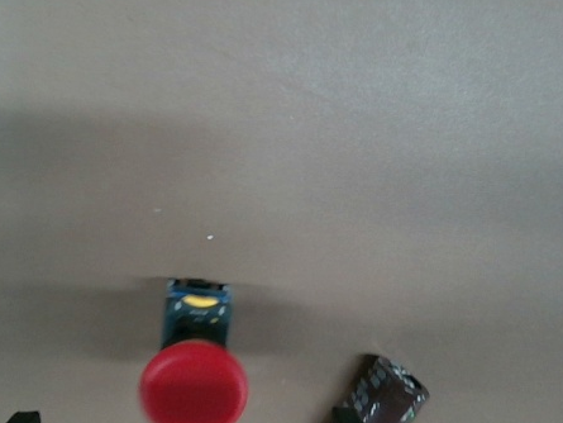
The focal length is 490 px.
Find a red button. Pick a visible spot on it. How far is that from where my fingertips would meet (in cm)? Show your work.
Where the fingertips would meet: pixel (189, 420), depth ≈ 16.4 cm
Red button: pixel (192, 384), depth ≈ 16.9 cm
Ahead = object depth - fingertip depth = 16.9 - 16.4 = 0.5 cm
Right of the fingertips ≈ 0.1 cm
Down from the fingertips ≈ -1.1 cm
Total distance = √(ahead² + right² + down²) = √(0.5² + 0.1² + (-1.1)²) = 1.2 cm
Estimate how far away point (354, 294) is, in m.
0.243
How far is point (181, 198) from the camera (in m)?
0.226
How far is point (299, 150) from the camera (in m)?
0.223
